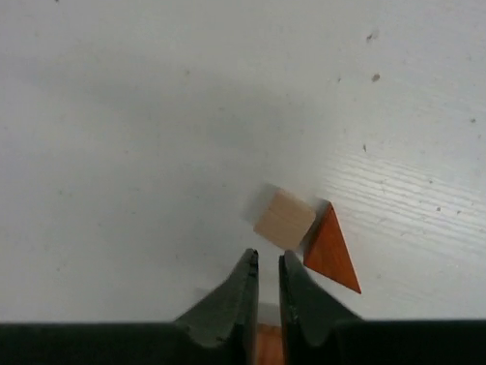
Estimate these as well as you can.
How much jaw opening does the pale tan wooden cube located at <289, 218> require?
Approx. 2.9cm

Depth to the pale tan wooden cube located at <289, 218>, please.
Approx. 24.0cm

